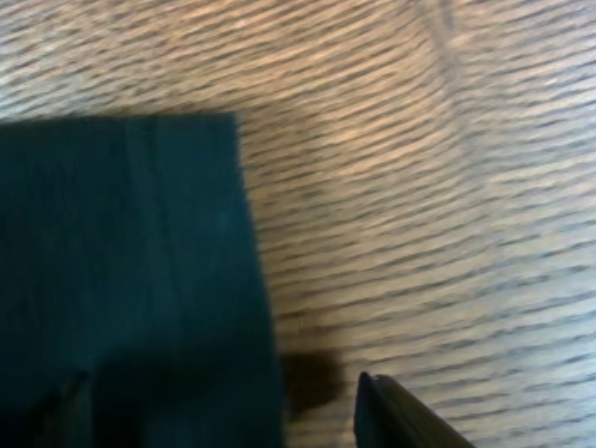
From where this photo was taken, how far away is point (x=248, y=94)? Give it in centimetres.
9.9 cm
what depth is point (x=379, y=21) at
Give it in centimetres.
9.7 cm
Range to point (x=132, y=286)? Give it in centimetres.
10.2 cm
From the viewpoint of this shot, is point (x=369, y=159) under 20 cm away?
yes
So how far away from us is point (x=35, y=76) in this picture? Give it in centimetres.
9.8 cm
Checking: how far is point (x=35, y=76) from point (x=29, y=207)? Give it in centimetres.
2.5 cm
